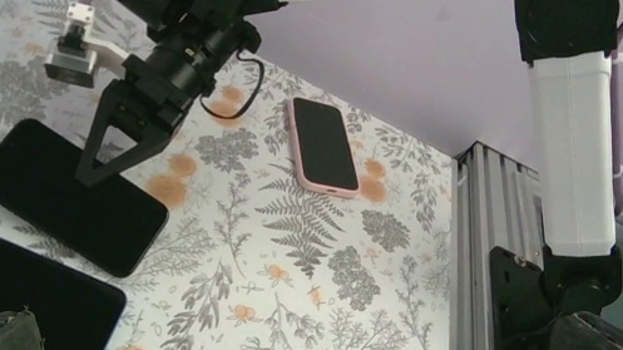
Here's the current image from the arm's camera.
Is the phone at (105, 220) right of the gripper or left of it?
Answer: Left
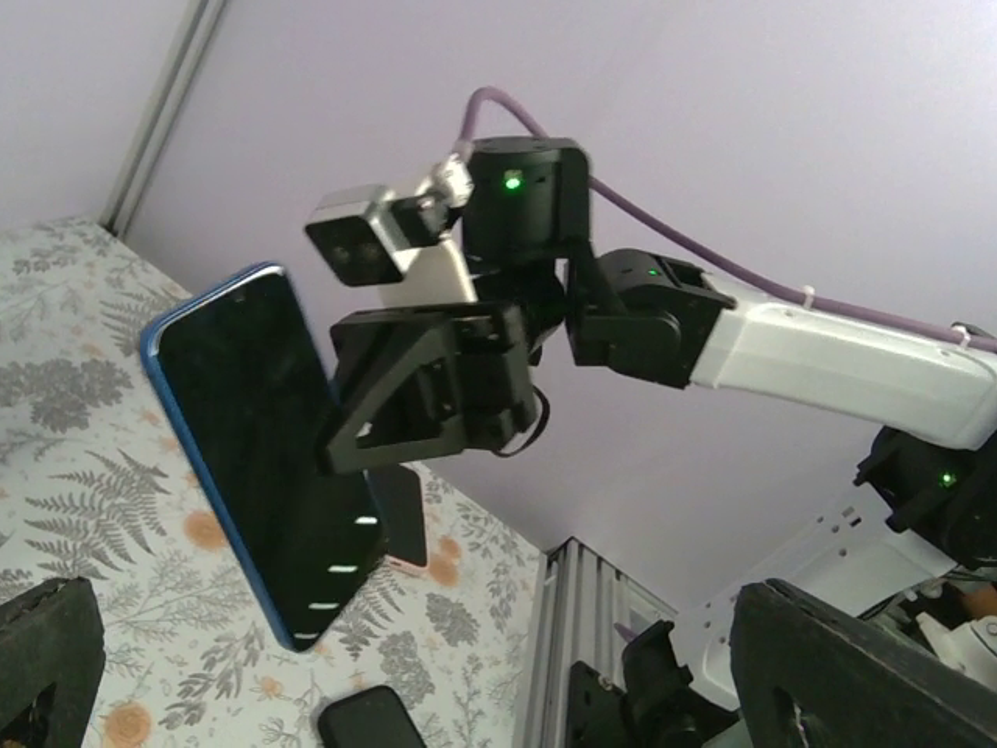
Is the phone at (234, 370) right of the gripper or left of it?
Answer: Left
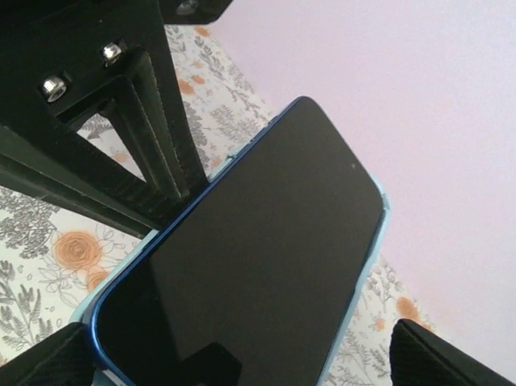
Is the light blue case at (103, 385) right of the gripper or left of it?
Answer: Left
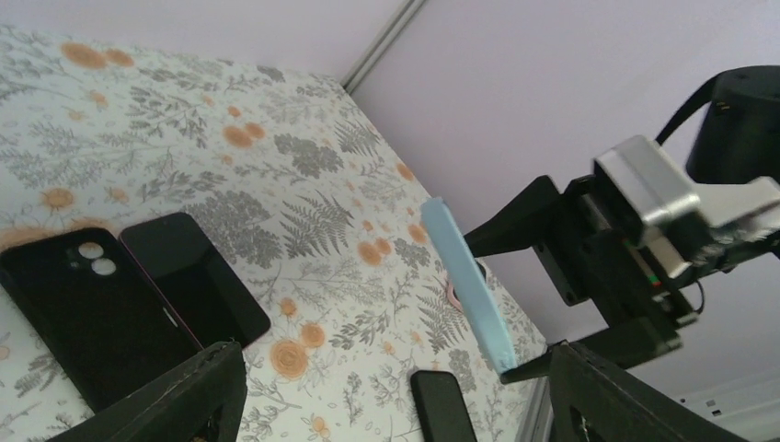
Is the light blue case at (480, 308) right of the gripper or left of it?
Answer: Right
